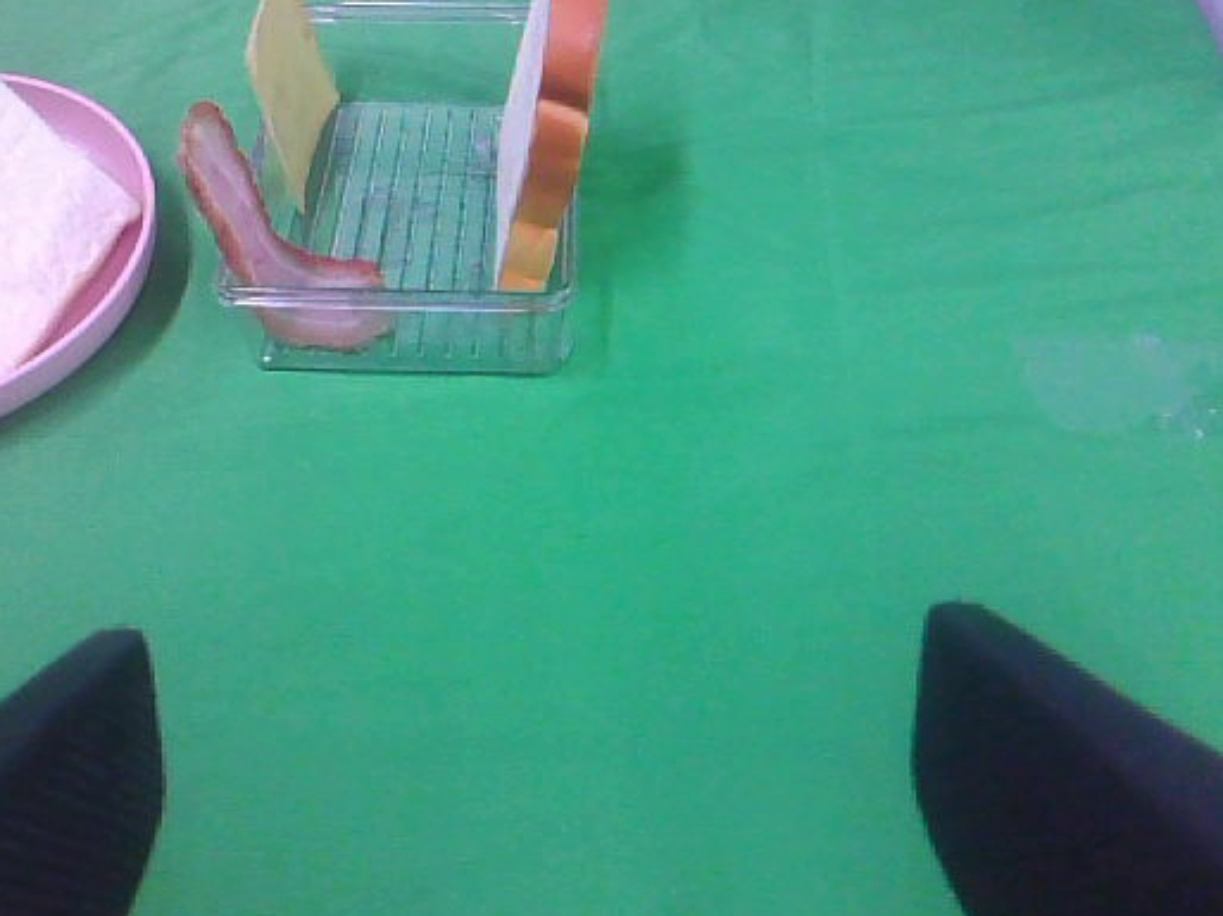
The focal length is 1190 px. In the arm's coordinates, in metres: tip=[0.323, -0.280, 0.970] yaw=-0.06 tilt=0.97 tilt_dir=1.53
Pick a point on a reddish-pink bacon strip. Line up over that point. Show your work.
Reddish-pink bacon strip: at (262, 255)
Going straight down, the gripper lands: below the image
Offset right in the image ≈ -0.096 m
Offset up in the image ≈ 0.254 m
Image right, in the arm's axes = (cos(yaw), sin(yaw)) = (cos(-0.06), sin(-0.06)) = (0.998, -0.060)
Image up, in the arm's axes = (-sin(yaw), cos(yaw)) = (0.060, 0.998)
Move = offset right × image right + offset up × image up = -0.096 × (0.998, -0.060) + 0.254 × (0.060, 0.998) = (-0.081, 0.259) m
New position = tip + move = (0.323, -0.280) + (-0.081, 0.259) = (0.242, -0.021) m
Distance to move = √((-0.081)² + 0.259²) = 0.271 m
Lined up before the move (within 0.02 m)? 0.271 ≥ 0.02, so no
